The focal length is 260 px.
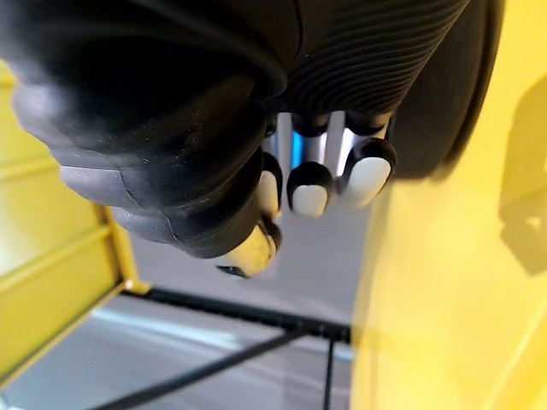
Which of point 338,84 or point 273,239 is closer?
point 338,84

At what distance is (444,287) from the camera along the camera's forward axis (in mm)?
135

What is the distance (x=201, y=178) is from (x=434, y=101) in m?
0.12

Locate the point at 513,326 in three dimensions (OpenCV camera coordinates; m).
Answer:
(0.095, 0.043, 0.098)

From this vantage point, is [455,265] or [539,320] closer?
[539,320]

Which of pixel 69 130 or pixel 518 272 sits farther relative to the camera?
pixel 518 272

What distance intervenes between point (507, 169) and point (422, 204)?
0.215ft

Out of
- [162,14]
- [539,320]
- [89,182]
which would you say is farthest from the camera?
[539,320]

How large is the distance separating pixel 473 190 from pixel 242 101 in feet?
0.37

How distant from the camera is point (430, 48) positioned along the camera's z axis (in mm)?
67

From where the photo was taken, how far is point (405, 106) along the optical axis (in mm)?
133

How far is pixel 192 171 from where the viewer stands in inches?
2.49

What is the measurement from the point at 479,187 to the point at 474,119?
0.03m

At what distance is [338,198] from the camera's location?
4.99 inches

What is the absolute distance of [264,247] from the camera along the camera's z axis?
0.11 meters

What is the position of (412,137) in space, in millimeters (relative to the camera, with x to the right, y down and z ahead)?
(79, -43, 140)

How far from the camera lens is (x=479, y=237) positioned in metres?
0.11

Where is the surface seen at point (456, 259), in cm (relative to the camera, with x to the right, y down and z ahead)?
(9.2, 2.1, 12.6)

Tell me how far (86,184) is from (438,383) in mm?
181

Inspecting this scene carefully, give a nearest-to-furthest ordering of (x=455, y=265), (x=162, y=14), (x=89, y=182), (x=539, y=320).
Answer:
1. (x=162, y=14)
2. (x=89, y=182)
3. (x=539, y=320)
4. (x=455, y=265)

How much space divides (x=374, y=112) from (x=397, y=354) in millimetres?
178

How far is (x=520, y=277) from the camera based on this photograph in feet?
0.30

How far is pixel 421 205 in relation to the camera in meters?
0.16
